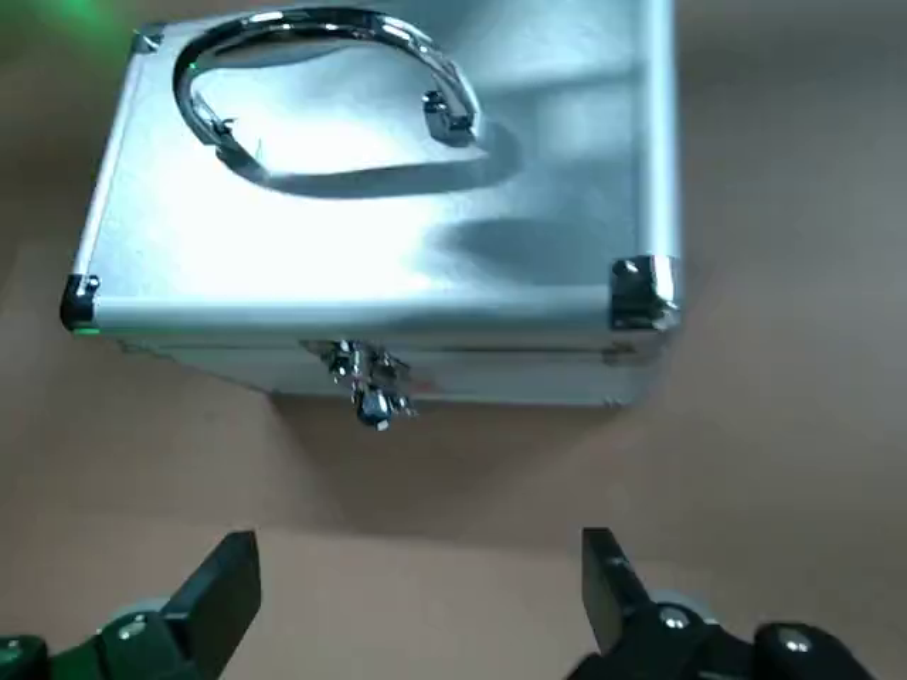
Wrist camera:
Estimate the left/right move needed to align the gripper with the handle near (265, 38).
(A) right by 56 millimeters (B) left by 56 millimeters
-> B
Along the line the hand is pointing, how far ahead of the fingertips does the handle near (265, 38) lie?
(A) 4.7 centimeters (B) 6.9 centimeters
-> A
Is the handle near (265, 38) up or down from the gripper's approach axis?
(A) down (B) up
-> B
